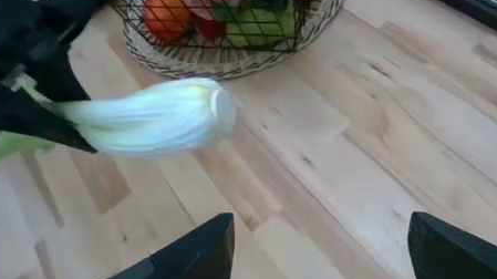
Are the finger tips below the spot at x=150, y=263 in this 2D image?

No.

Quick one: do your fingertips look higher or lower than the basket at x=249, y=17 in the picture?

Lower.

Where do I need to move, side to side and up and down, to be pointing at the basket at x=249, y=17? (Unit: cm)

6.4 centimetres to the left / 7.2 centimetres up.

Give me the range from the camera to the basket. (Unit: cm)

45.3 centimetres.

